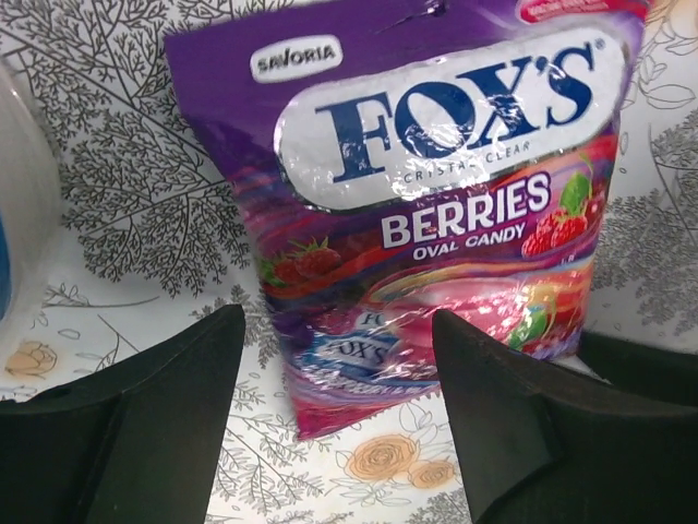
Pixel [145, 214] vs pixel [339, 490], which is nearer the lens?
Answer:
pixel [145, 214]
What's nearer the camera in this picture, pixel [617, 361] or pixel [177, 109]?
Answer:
pixel [177, 109]
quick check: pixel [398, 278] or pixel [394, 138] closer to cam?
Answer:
pixel [394, 138]
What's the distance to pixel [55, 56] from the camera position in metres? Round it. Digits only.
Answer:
0.11
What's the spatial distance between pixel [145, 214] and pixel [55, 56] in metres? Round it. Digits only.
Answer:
0.05
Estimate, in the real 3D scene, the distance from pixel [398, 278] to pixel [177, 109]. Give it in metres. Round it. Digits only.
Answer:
0.08
